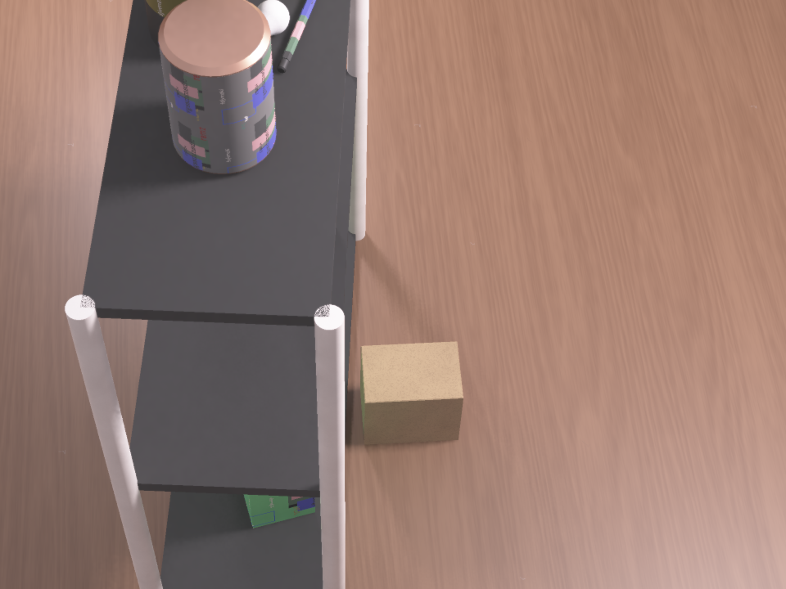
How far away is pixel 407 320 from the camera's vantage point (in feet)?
5.470

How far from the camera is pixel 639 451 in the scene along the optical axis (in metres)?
1.586

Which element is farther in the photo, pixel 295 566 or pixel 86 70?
pixel 86 70

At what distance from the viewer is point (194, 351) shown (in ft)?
4.357

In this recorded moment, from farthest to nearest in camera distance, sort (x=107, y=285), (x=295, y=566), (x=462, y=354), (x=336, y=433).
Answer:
(x=462, y=354) > (x=295, y=566) > (x=336, y=433) > (x=107, y=285)

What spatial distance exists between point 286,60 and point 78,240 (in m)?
0.619

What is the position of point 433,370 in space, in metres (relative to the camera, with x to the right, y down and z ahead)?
(0.039, 0.074, 1.535)

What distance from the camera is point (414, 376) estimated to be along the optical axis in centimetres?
153.0

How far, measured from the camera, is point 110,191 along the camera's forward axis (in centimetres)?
110.3

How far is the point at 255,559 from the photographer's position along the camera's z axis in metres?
1.497

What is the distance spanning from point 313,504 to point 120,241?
0.505m

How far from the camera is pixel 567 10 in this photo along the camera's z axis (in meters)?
1.926

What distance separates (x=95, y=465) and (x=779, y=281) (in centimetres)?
74.8

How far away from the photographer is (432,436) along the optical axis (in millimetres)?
1577

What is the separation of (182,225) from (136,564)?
40.2cm

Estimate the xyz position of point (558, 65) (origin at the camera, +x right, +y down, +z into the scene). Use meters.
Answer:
(0.197, -0.273, 1.875)

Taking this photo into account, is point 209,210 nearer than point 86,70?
Yes

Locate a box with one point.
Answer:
(410, 393)
